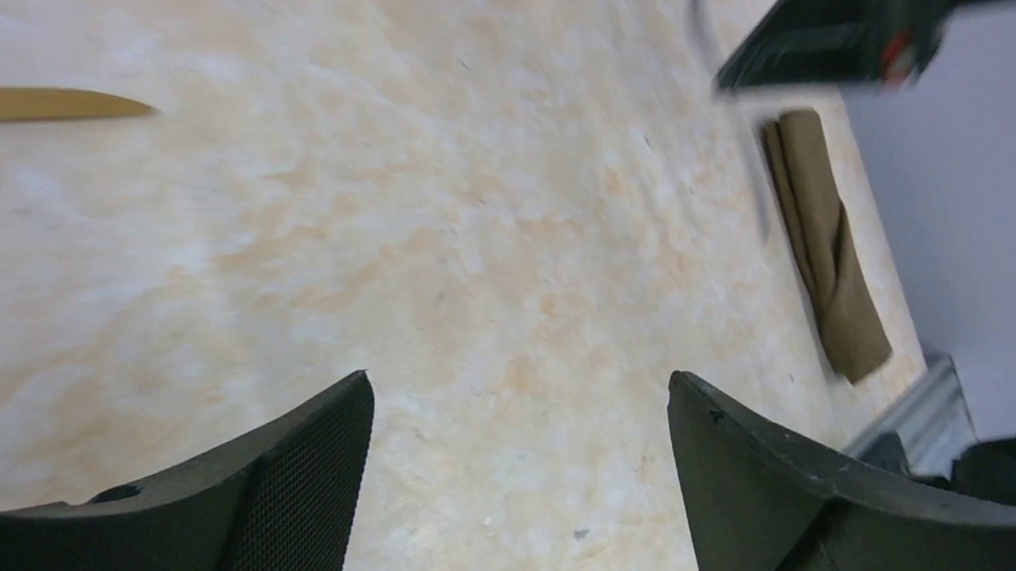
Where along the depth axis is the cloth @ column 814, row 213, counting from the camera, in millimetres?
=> 515 millimetres
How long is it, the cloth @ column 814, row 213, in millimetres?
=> 246 millimetres
